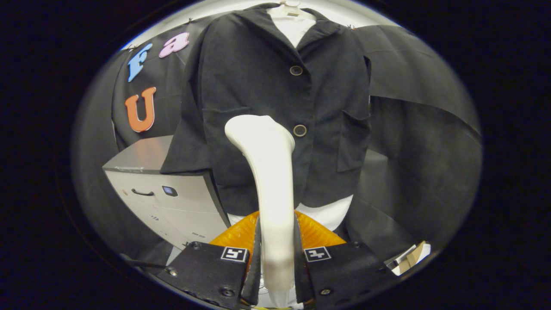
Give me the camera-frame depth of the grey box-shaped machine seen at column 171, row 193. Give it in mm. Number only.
250

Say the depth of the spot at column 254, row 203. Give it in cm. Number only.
26.1

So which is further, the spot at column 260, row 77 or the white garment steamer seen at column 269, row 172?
spot at column 260, row 77

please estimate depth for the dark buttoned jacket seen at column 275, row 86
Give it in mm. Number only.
208

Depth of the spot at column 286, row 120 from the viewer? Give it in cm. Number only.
23.3

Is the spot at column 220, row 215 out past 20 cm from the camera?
Yes.

